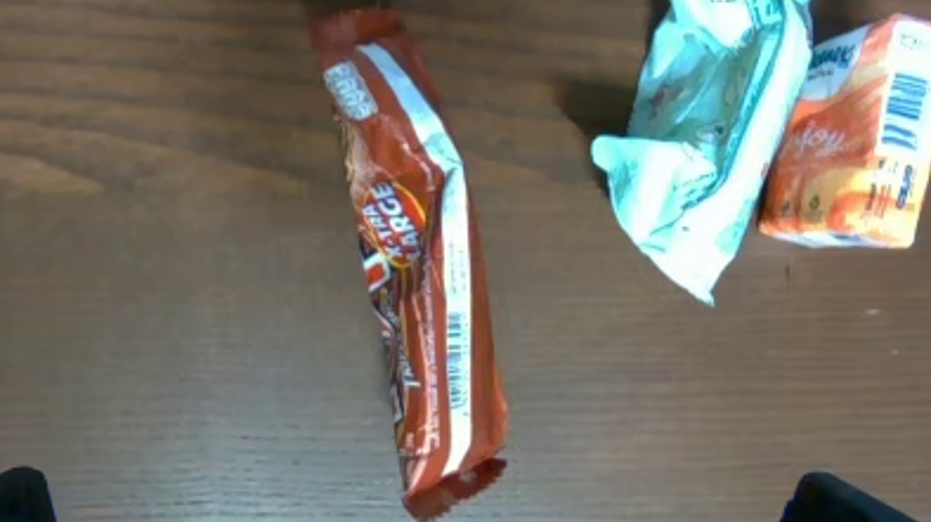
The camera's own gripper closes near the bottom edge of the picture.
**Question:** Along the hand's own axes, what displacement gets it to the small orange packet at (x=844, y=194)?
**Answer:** You'd move 14.1cm right, 2.2cm down and 16.0cm forward.

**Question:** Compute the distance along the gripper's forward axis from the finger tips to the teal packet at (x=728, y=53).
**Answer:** Looks like 18.8cm.

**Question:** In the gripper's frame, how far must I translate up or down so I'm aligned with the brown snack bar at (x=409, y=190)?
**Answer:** Shift 2.3cm down.

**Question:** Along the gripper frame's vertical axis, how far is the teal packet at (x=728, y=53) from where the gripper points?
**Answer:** Offset is 1.8cm up.

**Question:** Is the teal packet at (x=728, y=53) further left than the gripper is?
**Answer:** No

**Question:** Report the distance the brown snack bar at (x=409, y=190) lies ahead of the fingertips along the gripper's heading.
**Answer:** It's 16.7cm.

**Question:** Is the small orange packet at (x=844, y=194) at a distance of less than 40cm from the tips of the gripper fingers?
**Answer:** Yes

